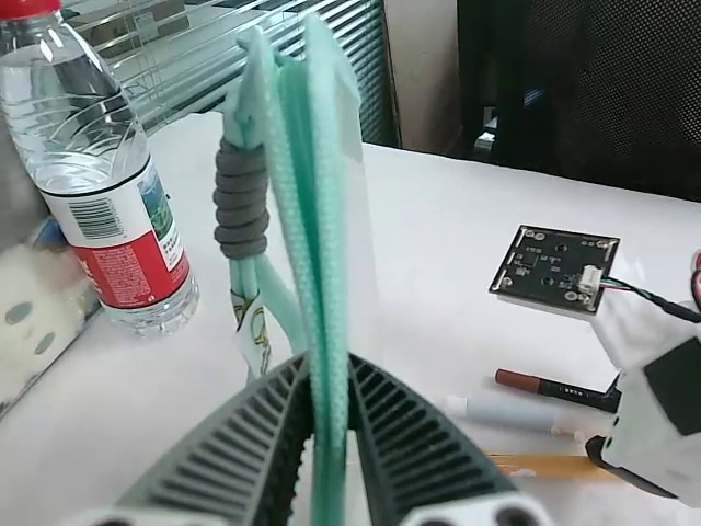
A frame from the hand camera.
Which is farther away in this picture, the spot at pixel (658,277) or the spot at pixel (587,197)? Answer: Farther: the spot at pixel (587,197)
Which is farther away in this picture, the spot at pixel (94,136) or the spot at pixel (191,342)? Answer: Farther: the spot at pixel (191,342)
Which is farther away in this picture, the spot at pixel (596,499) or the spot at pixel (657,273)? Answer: Farther: the spot at pixel (657,273)
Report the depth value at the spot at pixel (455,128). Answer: I'd say 1.241 m.
